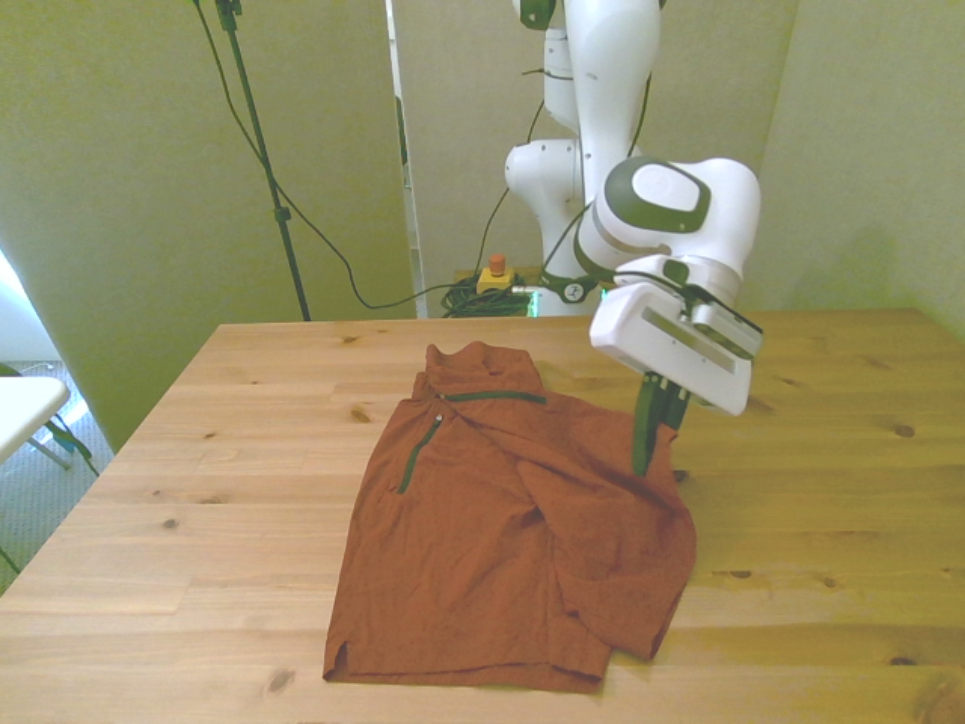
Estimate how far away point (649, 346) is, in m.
0.569
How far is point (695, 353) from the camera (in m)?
0.595
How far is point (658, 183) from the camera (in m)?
0.588
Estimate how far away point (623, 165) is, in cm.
59.7
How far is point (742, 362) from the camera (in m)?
0.622
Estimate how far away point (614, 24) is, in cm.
64.6
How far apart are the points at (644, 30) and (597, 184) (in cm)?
19.8
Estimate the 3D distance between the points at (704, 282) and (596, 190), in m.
0.144
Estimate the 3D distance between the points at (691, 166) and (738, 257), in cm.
10.7
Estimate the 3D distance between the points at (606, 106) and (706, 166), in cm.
16.5
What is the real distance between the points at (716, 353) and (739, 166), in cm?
19.6
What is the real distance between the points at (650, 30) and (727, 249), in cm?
27.0
